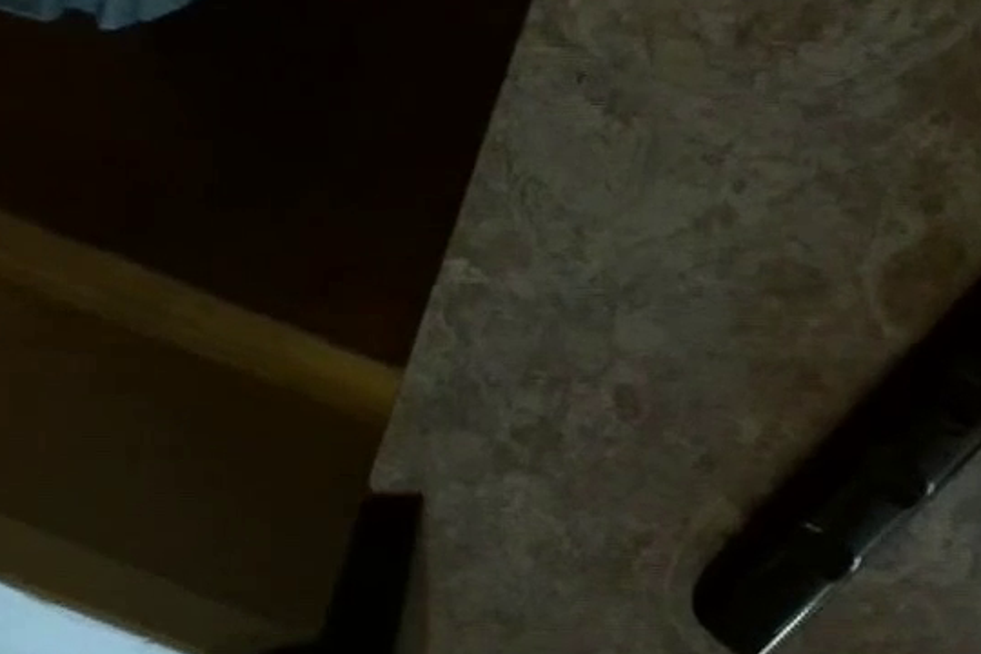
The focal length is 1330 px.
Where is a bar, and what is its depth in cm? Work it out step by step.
Location: (914, 449)
Opposite edges: (864, 397), (946, 482)
Apparent size = √((946 − 864)² + (482 − 397)²) = 118 px
Physical size ≈ 4.6 cm
Distance = focal length × physical size / apparent size = 1330 × 4.6 / 118 = 51.8 cm
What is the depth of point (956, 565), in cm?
57.2
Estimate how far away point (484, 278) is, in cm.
55.2
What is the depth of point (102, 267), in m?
1.153
